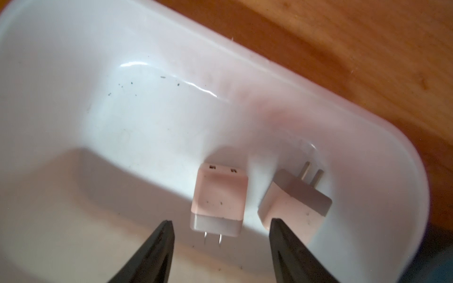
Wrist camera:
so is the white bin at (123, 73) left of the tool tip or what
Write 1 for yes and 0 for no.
1

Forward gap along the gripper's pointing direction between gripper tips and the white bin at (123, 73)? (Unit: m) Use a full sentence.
Measured along the approach axis, the fingertips are short of the white bin at (123, 73) by 0.083 m.

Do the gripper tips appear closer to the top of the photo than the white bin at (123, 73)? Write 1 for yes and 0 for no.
0.

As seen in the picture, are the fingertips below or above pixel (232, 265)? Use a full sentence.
The fingertips appear above pixel (232, 265) in the picture.

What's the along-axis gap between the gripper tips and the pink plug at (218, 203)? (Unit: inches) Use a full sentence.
Moving straight along its axis, the tool tip reaches the level of the pink plug at (218, 203) after 1.0 in.

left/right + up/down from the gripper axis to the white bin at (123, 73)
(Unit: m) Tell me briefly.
Go 0.087 m left and 0.073 m up.

